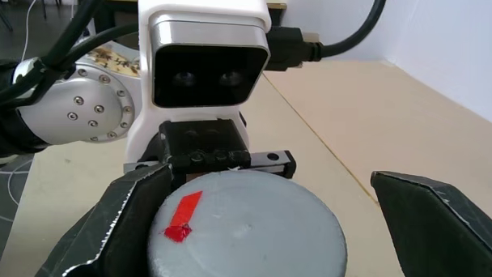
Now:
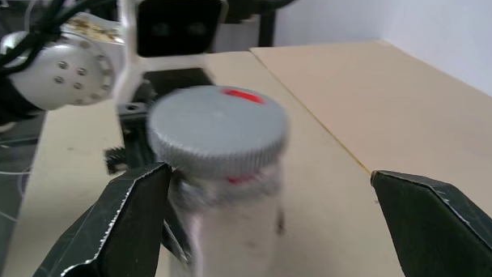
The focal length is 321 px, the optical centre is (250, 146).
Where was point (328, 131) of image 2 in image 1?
[335, 157]
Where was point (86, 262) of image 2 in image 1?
on the gripper
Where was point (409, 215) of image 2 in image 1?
on the gripper
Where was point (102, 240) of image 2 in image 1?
on the gripper
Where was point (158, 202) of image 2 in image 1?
on the gripper
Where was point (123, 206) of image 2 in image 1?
on the gripper
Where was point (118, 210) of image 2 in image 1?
on the gripper
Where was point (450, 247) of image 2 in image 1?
on the gripper
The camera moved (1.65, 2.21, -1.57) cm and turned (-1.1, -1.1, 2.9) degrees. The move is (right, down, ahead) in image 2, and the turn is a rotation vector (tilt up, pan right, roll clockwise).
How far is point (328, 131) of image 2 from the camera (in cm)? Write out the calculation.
In image 1: (335, 157)
Lens distortion: small
Corrected for the turn = (335, 157) rotated by (1.1, 1.1, -2.9) degrees = (342, 146)
Parallax in y = 146 - 131 = 15 px
Pixels from centre = 146 - 146 = 0 px
Depth = (focal length * move down - pixels from centre * move ahead) / parallax = (321 * 2.21 - 0 * (-1.57)) / 15 = (709.41 - 0) / 15 = 709.41 / 15 = 47.3 cm
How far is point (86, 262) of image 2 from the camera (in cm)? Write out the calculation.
In image 1: it moves with the camera, so can't triangulate
Estimated depth ≈ 5.6 cm
